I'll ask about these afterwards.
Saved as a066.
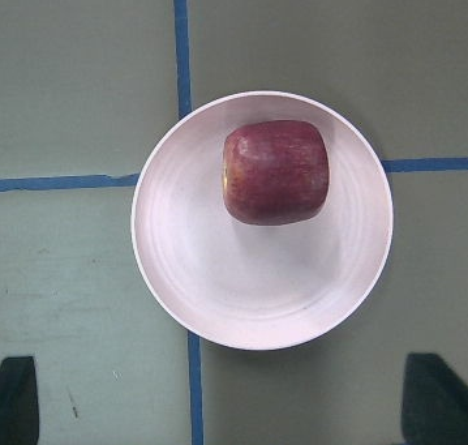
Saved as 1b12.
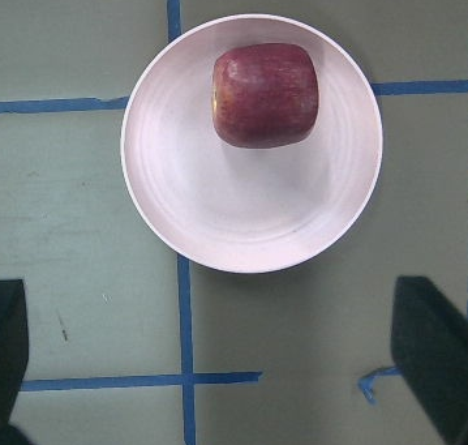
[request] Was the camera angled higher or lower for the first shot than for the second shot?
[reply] higher
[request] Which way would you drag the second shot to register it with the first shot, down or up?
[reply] down
